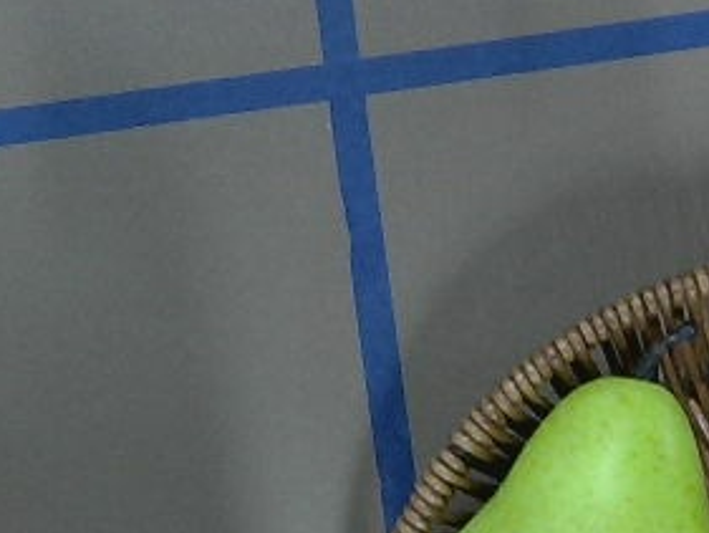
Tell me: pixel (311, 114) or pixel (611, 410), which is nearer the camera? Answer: pixel (611, 410)
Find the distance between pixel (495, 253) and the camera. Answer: approx. 31.4 cm
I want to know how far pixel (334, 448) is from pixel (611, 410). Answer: approx. 8.4 cm
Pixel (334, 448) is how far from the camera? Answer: approx. 31.6 cm
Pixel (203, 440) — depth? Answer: approx. 31.6 cm
